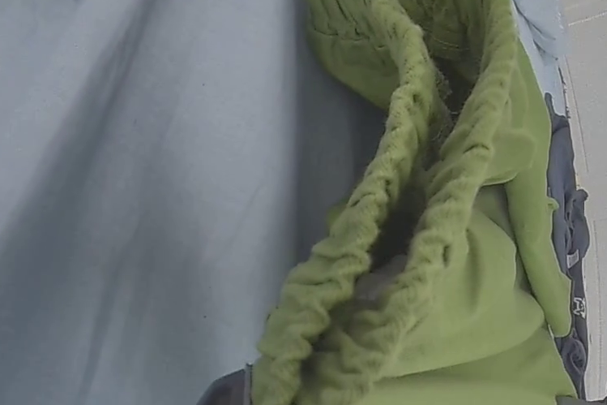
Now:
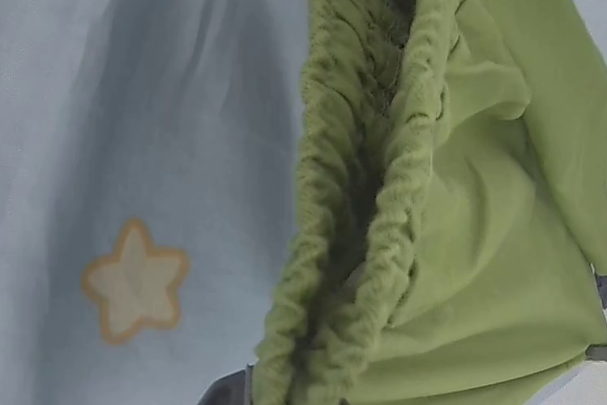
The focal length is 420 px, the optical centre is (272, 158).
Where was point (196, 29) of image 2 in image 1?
[92, 351]
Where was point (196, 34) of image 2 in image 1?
[92, 357]
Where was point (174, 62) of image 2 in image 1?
[60, 401]
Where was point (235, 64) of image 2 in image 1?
[147, 389]
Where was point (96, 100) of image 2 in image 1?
out of view
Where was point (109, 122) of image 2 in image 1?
out of view
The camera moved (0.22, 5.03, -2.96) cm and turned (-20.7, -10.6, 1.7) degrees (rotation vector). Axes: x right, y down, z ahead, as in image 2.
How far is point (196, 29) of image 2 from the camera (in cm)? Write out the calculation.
In image 1: (92, 351)
Lens distortion: too large to triangulate
Depth ≈ 12.7 cm
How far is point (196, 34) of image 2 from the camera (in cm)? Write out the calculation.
In image 1: (92, 357)
Lens distortion: too large to triangulate
Depth ≈ 12.8 cm
